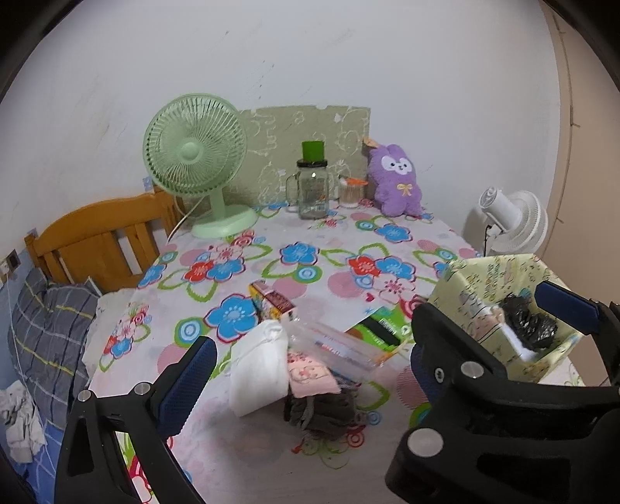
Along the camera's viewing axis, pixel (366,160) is 24.8 in out.
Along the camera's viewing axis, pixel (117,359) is 9.2 in out.
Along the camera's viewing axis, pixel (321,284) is 14.3 in out.
